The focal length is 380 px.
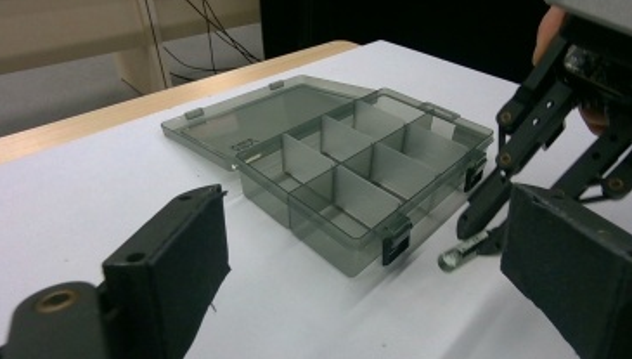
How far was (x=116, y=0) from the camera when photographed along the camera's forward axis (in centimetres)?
142.8

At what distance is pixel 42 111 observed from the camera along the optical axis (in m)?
1.78

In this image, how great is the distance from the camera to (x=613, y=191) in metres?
0.15

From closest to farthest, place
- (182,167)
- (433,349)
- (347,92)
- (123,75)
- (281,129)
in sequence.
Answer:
(433,349), (182,167), (281,129), (347,92), (123,75)

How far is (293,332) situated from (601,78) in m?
0.21

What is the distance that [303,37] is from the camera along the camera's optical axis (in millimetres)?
1488

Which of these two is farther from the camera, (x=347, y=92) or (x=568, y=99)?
(x=347, y=92)

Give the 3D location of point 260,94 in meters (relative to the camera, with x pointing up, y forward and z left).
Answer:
(0.106, 0.475, 0.069)

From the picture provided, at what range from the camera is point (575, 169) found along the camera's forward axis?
16.2cm

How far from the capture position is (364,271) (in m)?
0.26

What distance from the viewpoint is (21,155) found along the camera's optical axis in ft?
1.33

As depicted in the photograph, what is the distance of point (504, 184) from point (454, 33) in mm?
983

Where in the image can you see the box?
(362, 170)

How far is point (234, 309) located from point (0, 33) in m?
1.53

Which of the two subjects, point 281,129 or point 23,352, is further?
point 281,129

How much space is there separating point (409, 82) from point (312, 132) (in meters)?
0.24

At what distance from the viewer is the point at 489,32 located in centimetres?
94.9

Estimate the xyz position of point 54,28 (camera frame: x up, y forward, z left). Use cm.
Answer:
(52.8, 135.8, 91.4)
